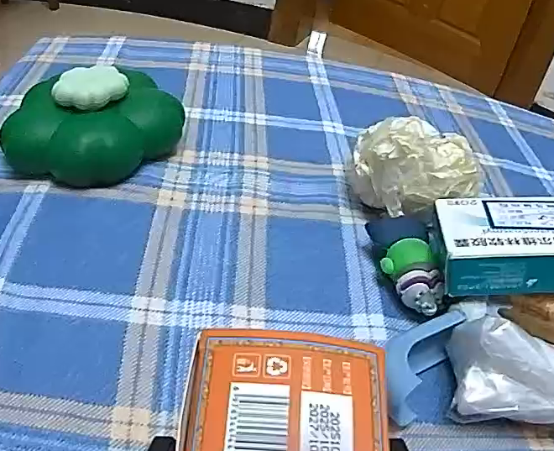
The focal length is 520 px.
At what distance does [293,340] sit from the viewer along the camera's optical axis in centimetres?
11.2

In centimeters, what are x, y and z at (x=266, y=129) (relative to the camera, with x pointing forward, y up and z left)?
(30.2, 5.7, 0.6)

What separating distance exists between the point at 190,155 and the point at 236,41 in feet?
5.565

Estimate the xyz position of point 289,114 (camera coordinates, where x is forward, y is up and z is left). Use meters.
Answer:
(0.321, 0.070, -0.007)

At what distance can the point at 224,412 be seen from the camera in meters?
0.097

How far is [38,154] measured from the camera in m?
0.229

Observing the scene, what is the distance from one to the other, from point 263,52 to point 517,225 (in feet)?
0.854

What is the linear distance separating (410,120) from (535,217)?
0.070 m

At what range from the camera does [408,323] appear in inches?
8.08

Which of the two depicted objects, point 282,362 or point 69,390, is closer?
point 282,362

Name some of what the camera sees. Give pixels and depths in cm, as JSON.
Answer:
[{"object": "green flower-shaped container", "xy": [92, 128], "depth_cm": 23.3}, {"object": "orange box", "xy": [286, 436], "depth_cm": 9.5}, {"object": "small toy", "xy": [410, 267], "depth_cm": 20.7}]

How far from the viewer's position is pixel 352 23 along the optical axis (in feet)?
6.926

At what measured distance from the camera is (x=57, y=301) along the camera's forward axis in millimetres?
186

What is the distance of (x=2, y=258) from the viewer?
0.198 meters

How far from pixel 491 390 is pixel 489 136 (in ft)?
0.795

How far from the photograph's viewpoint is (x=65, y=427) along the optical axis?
14.9 centimetres

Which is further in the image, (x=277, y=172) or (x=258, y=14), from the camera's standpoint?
(x=258, y=14)

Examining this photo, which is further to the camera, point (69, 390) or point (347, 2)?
point (347, 2)
